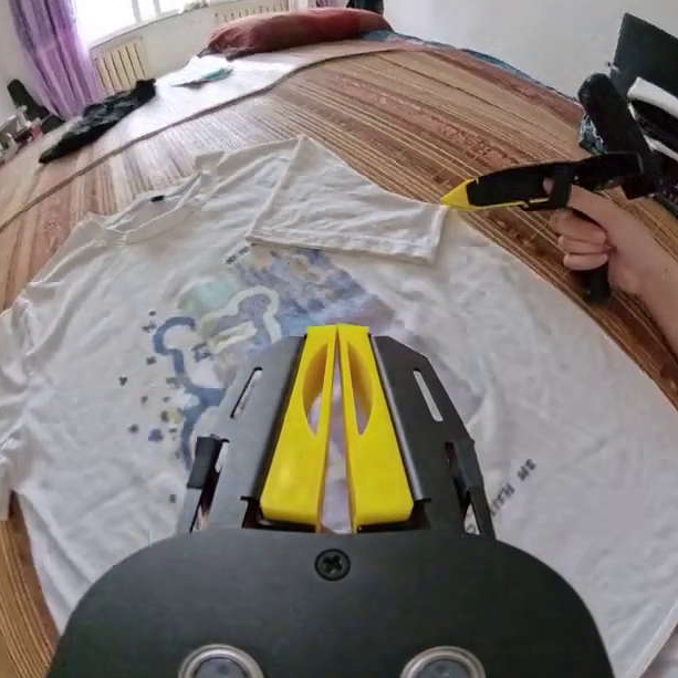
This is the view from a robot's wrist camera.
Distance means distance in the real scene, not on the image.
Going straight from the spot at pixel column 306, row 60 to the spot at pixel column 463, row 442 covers one hundred centimetres.
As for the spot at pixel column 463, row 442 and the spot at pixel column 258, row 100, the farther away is the spot at pixel column 258, row 100.
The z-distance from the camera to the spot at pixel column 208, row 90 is seventy-two centimetres.
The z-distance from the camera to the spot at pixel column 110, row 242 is thirty-seven centimetres.
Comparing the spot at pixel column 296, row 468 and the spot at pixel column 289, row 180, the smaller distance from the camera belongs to the spot at pixel column 296, row 468.
